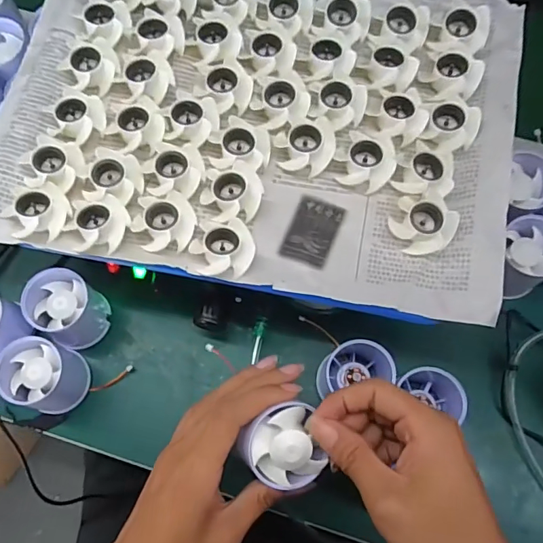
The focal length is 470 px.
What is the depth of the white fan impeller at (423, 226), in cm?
32.8
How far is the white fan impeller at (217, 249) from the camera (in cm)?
32.3
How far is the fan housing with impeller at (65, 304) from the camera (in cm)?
39.2
